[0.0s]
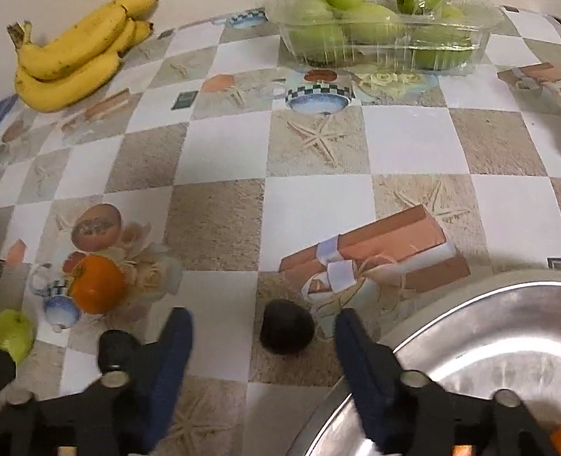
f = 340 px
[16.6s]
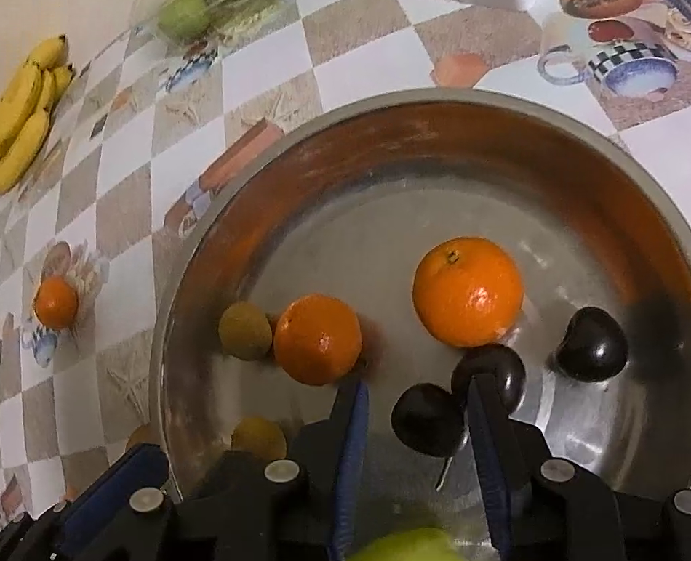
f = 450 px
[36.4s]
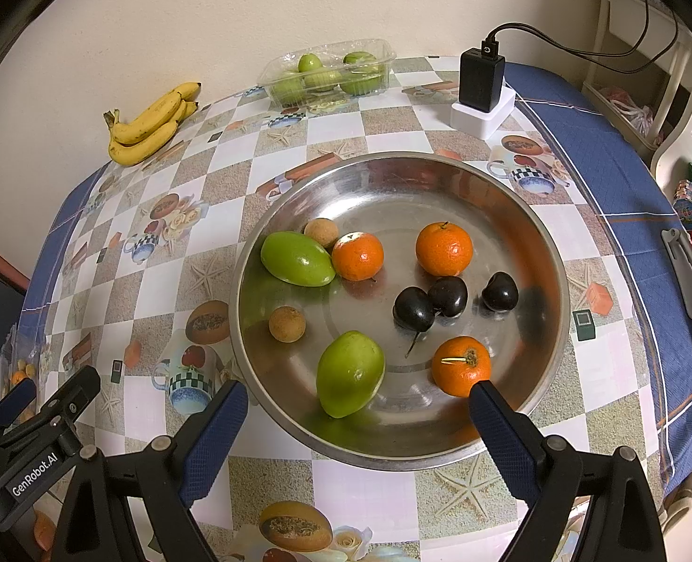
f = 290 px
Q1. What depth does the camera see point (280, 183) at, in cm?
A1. 28.3cm

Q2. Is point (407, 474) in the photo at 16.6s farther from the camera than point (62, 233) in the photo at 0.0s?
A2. no

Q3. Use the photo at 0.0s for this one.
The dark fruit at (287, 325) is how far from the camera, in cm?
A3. 15.0cm

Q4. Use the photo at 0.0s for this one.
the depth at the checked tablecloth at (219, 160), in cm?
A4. 22.9cm

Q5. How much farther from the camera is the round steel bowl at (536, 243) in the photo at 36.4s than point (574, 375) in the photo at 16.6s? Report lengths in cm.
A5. 3.7cm

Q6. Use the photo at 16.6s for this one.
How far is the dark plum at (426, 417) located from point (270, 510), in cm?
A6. 8.6cm

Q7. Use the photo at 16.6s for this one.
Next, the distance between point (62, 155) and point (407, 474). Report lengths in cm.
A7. 43.2cm

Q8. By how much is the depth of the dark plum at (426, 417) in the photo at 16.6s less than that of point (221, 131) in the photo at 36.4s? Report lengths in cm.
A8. 22.5cm

